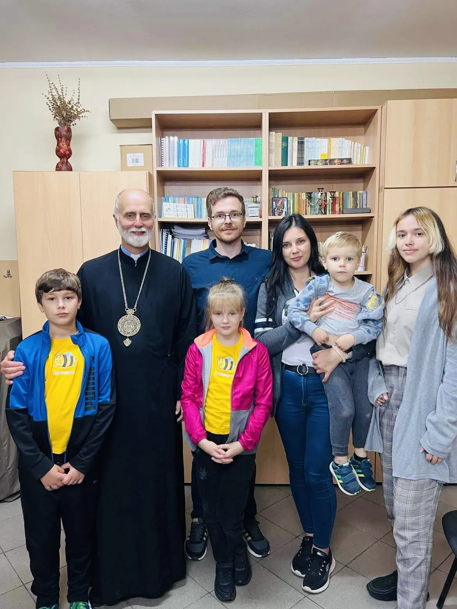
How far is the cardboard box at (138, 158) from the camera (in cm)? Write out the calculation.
Edge pixels: (120, 158), (152, 158)
Physical size ≈ 23.9 cm
Size in pixels = 152 − 120 = 32 px
Focal length ≈ 400 px
Distance from the camera = focal length × physical size ÷ size in pixels = 400 × 23.9 ÷ 32 = 298.8 cm
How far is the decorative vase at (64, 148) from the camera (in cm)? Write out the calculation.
Edge pixels: (63, 126), (63, 171)
Physical size ≈ 32.6 cm
Size in pixels = 171 − 126 = 45 px
Distance from the camera = focal length × physical size ÷ size in pixels = 400 × 32.6 ÷ 45 = 289.8 cm
